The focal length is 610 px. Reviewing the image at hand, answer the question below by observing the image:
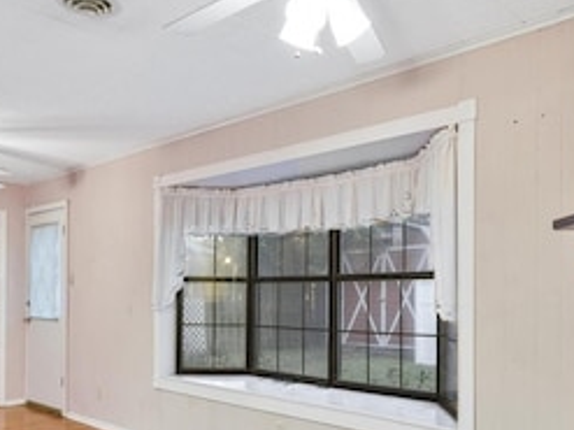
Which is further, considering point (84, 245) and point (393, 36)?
point (84, 245)

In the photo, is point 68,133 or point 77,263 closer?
point 68,133

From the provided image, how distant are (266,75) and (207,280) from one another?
6.64ft

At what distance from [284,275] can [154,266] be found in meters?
1.00

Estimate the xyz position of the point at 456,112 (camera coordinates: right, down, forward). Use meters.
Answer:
(0.82, -0.47, 2.96)

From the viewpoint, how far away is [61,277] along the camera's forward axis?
6017 millimetres

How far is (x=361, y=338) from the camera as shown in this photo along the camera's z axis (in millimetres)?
4005

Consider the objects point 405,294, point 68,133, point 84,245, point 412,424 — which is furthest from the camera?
point 84,245

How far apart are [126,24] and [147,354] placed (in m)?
2.79

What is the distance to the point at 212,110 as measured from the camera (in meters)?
4.09

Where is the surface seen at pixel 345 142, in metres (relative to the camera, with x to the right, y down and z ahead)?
(0.34, -0.38, 3.49)

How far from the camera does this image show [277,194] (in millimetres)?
4264

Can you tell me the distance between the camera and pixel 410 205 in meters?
3.39

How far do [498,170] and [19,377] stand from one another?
220 inches

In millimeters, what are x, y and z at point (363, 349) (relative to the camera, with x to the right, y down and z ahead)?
(522, 912, 3986)

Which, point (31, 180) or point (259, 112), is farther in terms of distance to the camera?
point (31, 180)

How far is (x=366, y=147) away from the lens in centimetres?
349

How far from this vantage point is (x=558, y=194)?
101 inches

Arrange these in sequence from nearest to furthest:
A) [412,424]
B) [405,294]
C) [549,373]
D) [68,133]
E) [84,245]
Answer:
[549,373], [412,424], [405,294], [68,133], [84,245]

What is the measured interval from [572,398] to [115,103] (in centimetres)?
306

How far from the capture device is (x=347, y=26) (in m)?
1.94

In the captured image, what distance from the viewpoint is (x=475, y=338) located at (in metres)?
2.78

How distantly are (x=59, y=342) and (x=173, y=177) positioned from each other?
2.40 m
